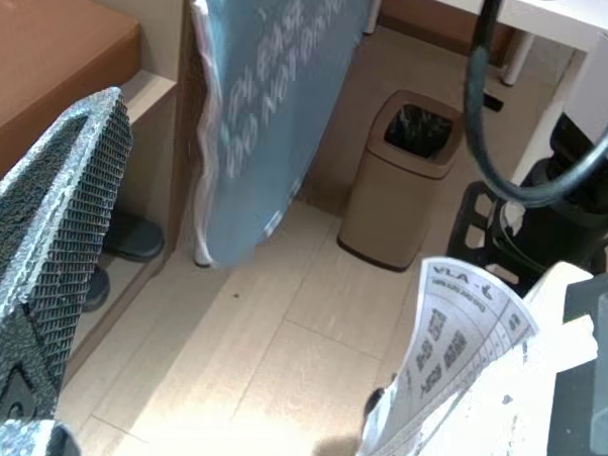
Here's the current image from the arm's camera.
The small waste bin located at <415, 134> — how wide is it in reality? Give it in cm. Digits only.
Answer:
15
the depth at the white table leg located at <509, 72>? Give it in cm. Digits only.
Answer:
192
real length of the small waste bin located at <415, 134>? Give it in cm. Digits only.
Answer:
35
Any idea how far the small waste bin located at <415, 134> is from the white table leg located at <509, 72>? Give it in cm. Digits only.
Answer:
72
